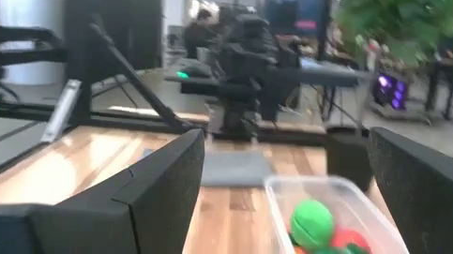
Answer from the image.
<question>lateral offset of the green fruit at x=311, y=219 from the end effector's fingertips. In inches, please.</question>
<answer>Right by 1.9 in.</answer>
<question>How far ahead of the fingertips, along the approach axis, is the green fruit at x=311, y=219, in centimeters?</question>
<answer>16.6 cm.</answer>
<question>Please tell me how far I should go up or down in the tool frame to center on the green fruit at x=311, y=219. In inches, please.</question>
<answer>Down by 7.8 in.</answer>
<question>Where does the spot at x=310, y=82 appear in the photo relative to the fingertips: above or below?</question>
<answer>Above.</answer>
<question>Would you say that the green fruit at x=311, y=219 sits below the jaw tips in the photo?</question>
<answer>Yes.</answer>
